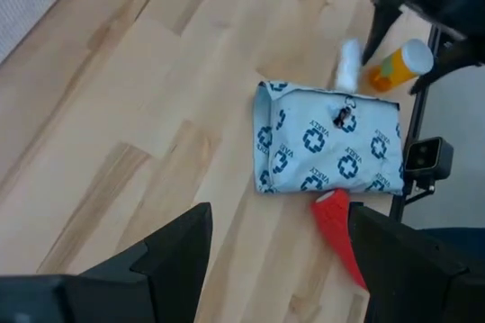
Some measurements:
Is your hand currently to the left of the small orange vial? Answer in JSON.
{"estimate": true}
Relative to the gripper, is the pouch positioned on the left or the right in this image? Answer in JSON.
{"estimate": "right"}
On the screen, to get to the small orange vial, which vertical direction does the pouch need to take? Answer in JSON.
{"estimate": "up"}
